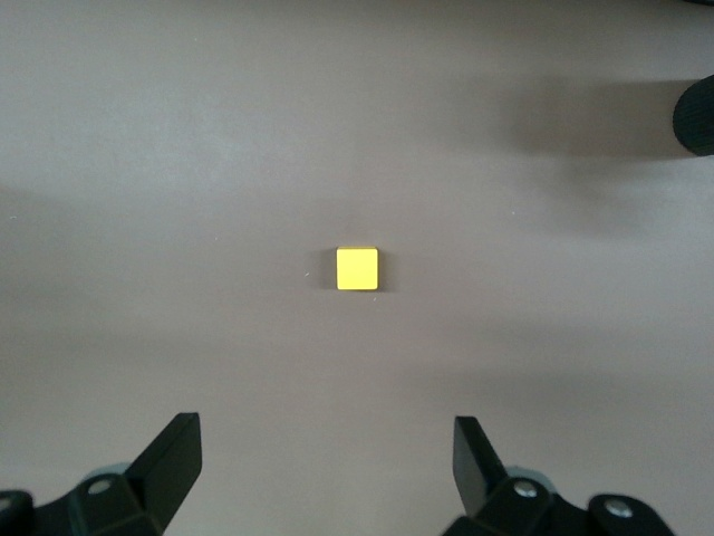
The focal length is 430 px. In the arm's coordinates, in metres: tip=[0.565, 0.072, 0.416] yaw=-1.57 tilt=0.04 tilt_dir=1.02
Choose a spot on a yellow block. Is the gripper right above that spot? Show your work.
Yellow block: pixel (358, 262)
Going straight down, the gripper lands at: (358, 289)
Error right in the image: about 0.001 m
Error up in the image: about 0.033 m
Image right, in the arm's axes = (cos(yaw), sin(yaw)) = (cos(-1.57), sin(-1.57)) = (0.001, -1.000)
Image up, in the arm's axes = (-sin(yaw), cos(yaw)) = (1.000, 0.001)
Move = error right * image right + error up * image up = 0.001 * (0.001, -1.000) + 0.033 * (1.000, 0.001) = (0.033, -0.001) m
New position = tip + move = (0.565, 0.072) + (0.033, -0.001) = (0.598, 0.071) m
Length of the move = sqrt(0.033^2 + (-0.001)^2) = 0.033 m
Lined up (within 0.02 m)? 0.033 >= 0.02, so no
